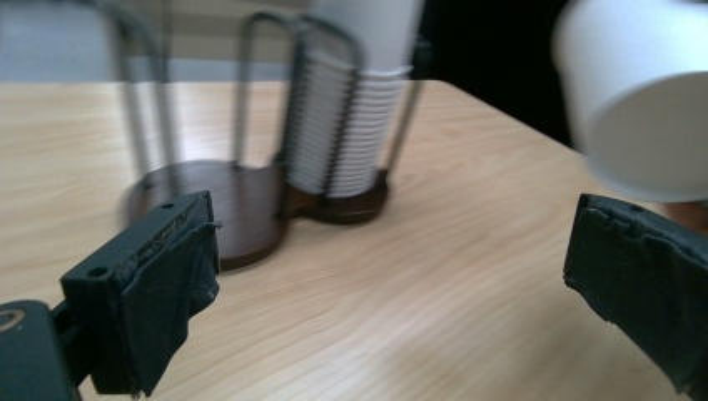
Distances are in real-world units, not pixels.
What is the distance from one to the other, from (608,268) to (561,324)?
196 mm

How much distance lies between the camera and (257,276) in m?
0.218

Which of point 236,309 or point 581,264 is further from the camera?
point 236,309

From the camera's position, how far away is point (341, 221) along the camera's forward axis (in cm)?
27.3

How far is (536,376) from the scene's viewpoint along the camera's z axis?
204 mm

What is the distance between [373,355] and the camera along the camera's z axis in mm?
193

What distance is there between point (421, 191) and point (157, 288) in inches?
11.70

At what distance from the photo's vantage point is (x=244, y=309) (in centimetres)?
19.7

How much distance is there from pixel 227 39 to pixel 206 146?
1.321m

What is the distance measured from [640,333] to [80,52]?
2610 millimetres

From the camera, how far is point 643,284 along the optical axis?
2.82 inches

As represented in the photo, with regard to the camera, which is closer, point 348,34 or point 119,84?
point 348,34

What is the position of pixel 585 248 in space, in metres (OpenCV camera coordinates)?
(0.054, 0.011, 0.085)

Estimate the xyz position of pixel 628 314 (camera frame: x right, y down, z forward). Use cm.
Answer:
(5.8, 2.4, 7.6)

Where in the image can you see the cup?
(642, 101)

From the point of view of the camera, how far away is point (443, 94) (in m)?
0.635

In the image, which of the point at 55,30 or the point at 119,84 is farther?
the point at 55,30

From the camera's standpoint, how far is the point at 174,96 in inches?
15.18
